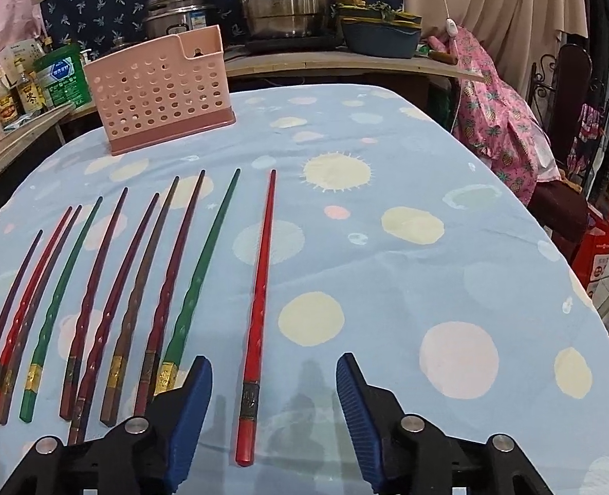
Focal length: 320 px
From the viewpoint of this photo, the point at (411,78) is 0.779 m away.
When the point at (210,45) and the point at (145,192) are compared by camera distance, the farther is the point at (210,45).
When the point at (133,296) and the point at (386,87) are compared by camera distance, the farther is the point at (386,87).
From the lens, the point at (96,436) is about 0.116 m away.
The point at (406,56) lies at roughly 0.757 m from the camera.
